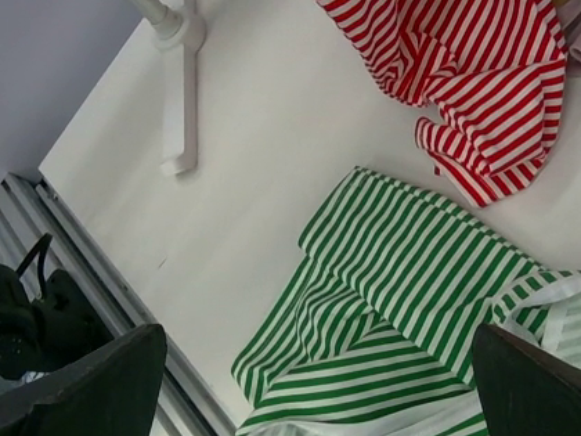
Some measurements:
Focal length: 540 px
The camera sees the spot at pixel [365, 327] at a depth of 39 cm.
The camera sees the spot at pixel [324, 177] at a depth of 48 cm.
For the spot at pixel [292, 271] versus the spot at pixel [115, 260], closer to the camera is the spot at pixel [292, 271].
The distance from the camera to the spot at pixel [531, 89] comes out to 35 cm.
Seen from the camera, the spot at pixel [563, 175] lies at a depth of 38 cm.
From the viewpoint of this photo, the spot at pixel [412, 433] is 33 cm away.
